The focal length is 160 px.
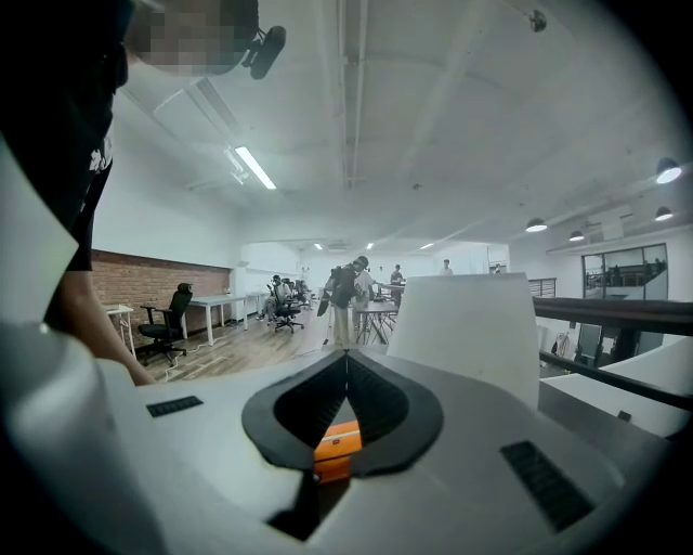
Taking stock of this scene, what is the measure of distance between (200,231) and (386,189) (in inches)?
165.73

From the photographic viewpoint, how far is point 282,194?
3.82 metres

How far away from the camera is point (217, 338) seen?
99.66 inches

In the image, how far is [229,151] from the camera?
1592 millimetres

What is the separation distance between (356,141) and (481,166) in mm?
2734

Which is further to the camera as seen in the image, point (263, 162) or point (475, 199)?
point (475, 199)

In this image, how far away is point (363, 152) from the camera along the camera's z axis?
2678mm

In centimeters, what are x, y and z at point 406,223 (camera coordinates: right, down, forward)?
(143.6, -119.2, 377.9)

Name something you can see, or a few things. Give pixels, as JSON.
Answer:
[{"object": "orange packet", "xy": [337, 448]}]

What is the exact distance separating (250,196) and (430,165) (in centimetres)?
439.6

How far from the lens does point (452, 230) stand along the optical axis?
12.137 feet

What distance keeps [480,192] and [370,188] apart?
2.90m

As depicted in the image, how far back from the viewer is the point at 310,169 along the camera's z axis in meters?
3.06

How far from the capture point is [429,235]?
12.478 ft

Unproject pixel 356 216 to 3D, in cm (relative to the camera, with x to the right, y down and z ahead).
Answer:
(22.0, -136.4, 382.8)

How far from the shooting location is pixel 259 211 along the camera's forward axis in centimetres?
392.2

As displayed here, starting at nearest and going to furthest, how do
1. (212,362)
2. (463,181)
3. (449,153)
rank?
1. (212,362)
2. (449,153)
3. (463,181)

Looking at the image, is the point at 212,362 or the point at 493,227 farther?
the point at 493,227
